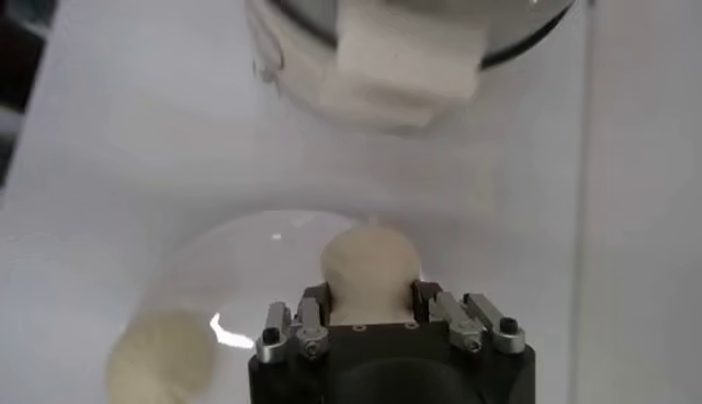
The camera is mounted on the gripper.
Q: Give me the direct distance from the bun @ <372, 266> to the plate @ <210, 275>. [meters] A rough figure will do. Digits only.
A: 0.20
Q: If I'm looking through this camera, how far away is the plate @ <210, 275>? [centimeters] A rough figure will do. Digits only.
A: 35
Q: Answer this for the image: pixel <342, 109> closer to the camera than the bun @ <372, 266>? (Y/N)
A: N
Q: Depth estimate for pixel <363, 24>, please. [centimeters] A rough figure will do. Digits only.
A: 20
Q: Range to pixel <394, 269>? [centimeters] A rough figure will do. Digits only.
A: 22
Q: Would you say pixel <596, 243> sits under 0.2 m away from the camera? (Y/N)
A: N
